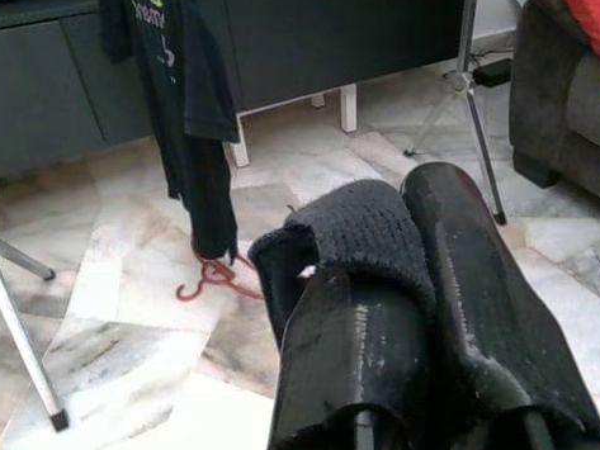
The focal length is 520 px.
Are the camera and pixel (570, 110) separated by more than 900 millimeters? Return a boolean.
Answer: True
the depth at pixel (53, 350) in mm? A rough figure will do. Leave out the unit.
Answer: 1087
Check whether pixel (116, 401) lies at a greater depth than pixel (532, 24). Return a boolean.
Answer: False
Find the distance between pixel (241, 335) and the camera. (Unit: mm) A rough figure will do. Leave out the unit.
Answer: 1071
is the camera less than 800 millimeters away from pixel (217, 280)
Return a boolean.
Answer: False
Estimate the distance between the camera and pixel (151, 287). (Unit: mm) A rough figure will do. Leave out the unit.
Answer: 1209
